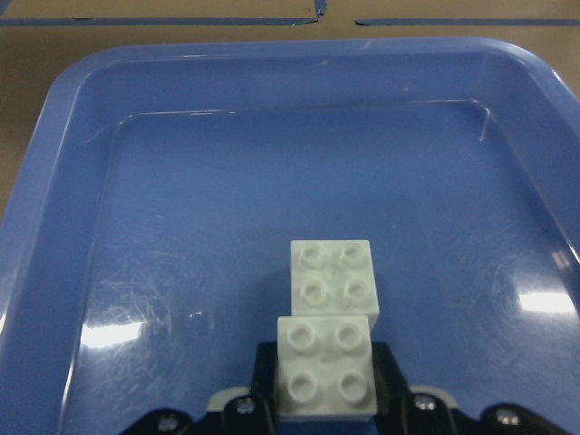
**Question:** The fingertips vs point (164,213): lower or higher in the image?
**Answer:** lower

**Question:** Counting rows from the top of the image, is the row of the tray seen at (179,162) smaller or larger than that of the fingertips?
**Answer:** smaller

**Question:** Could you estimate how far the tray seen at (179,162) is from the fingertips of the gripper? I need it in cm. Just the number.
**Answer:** 12.8

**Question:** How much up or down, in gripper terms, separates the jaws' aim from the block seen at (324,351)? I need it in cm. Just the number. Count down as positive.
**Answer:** -1.7

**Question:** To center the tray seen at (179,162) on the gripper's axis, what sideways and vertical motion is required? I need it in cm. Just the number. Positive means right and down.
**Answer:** [-7.1, -8.2]

